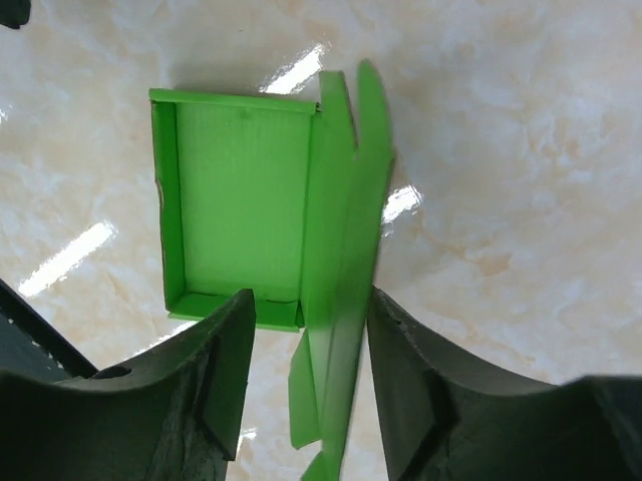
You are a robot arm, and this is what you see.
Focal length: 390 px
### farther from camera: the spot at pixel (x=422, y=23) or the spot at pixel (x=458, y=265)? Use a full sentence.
In this photo, of the spot at pixel (x=422, y=23) and the spot at pixel (x=458, y=265), the more distant one is the spot at pixel (x=458, y=265).

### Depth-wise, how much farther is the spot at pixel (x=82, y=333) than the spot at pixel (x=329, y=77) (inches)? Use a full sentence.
From the viewpoint, the spot at pixel (x=82, y=333) is farther than the spot at pixel (x=329, y=77) by approximately 3.2 inches.

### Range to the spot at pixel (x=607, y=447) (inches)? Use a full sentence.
Measured from the camera, the spot at pixel (x=607, y=447) is 1.2 inches away.

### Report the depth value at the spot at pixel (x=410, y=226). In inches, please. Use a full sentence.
The spot at pixel (x=410, y=226) is at a depth of 9.0 inches.

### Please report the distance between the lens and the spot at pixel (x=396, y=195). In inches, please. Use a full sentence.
Measured from the camera, the spot at pixel (x=396, y=195) is 8.8 inches away.

